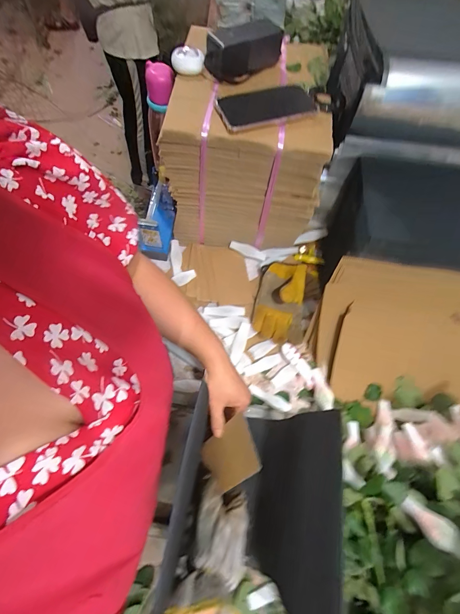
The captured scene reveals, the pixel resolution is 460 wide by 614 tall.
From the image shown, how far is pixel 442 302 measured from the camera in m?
0.558

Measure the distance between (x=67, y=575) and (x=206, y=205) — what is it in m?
0.582

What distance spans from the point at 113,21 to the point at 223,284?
1251mm

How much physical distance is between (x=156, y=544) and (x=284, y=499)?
220 mm

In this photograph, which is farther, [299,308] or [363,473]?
[299,308]

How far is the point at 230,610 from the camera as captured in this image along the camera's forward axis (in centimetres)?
31.7

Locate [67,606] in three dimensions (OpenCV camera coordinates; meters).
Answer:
(-0.101, 0.186, 0.184)

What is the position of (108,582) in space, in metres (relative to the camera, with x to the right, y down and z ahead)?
(-0.087, 0.197, 0.212)

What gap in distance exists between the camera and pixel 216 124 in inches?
19.07

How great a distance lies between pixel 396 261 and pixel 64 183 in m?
0.520

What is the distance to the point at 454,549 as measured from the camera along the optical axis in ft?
1.220

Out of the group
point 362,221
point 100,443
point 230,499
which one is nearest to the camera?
point 100,443

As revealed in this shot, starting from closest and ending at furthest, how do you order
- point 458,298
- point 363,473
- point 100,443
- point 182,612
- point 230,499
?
point 100,443 < point 182,612 < point 230,499 < point 363,473 < point 458,298

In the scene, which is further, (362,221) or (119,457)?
(362,221)

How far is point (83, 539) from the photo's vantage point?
203 mm

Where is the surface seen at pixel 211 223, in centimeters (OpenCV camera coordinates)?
(-4.1, -18.9, 66.4)

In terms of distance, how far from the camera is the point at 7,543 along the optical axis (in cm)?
16.6

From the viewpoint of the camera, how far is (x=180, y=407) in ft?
1.849

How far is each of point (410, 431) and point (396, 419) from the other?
4.07 inches

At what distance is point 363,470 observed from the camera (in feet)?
1.547

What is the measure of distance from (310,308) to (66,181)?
1.877ft

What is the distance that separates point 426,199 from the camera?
730 mm
